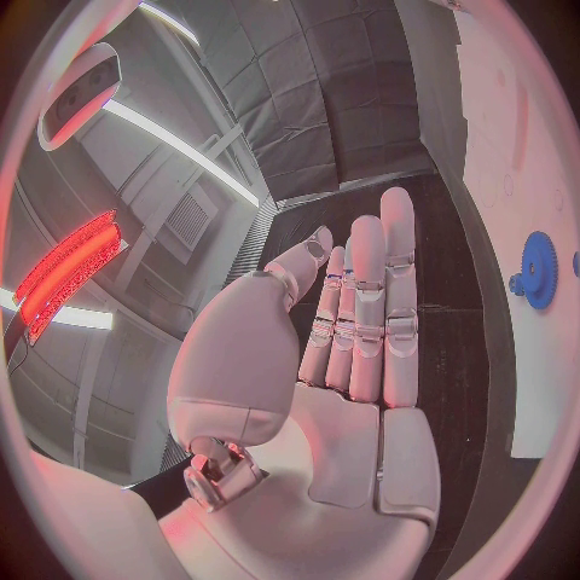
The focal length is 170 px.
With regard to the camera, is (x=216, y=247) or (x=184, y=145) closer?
(x=184, y=145)

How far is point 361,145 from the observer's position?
802 millimetres

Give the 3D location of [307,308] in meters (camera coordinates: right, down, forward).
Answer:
(0.071, 0.066, 0.782)

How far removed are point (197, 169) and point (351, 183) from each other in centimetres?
152.5

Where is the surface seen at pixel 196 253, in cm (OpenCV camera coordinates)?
(-101.3, -32.3, 152.8)

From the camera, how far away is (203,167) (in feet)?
3.798

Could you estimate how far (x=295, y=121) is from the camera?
81.7 cm

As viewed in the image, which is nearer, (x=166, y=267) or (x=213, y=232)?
(x=166, y=267)

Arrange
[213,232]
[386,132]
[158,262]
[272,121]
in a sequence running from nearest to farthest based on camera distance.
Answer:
[386,132]
[272,121]
[158,262]
[213,232]

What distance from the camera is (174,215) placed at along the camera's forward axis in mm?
1342

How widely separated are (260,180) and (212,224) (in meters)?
0.895

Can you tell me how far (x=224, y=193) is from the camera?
172.7 centimetres

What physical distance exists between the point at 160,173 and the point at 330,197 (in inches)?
67.56

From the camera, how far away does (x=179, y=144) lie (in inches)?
36.80

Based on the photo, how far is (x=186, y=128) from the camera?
147.9 centimetres

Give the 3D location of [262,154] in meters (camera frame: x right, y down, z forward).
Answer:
(-0.222, -0.817, 1.042)

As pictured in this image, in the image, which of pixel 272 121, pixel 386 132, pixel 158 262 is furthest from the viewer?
pixel 158 262

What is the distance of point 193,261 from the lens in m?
1.512

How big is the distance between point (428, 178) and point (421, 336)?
76.4 cm

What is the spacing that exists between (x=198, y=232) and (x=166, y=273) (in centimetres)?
48.5

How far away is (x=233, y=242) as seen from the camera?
1784 mm

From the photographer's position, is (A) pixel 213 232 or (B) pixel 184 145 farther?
(A) pixel 213 232

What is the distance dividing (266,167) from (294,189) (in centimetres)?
25.7
